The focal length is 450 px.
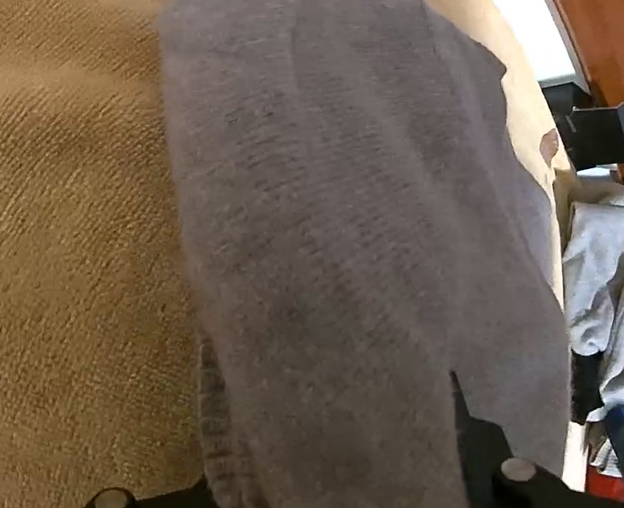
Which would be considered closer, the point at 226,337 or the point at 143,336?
the point at 226,337

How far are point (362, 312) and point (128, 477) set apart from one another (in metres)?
0.065

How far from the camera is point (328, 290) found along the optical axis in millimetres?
80

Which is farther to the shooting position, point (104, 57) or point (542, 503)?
point (104, 57)

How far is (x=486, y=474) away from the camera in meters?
0.075

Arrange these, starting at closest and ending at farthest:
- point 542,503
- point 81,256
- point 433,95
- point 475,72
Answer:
point 542,503 → point 81,256 → point 433,95 → point 475,72

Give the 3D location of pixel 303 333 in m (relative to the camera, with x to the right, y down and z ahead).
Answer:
(-0.001, 0.013, 0.075)

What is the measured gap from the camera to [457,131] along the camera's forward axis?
0.138 m

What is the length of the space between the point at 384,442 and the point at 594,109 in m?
0.388

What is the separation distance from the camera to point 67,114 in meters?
0.085

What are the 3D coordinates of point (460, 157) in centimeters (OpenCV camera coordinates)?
(4.8, -3.2, 13.8)

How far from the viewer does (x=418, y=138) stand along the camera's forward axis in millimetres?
124

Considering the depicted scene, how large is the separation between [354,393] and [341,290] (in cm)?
1.9

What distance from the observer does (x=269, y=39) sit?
3.52 inches

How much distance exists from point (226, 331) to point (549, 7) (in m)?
0.379

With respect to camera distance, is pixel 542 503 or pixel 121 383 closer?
pixel 542 503

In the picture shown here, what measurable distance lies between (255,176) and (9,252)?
0.053 m

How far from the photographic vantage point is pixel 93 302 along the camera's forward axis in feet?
0.286

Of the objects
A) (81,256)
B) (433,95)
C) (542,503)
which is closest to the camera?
(542,503)

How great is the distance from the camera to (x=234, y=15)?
0.293 feet

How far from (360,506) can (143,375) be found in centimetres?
5.5

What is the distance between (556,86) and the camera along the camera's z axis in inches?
14.34

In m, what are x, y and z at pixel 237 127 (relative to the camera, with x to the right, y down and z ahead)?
(-0.014, -0.023, 0.080)
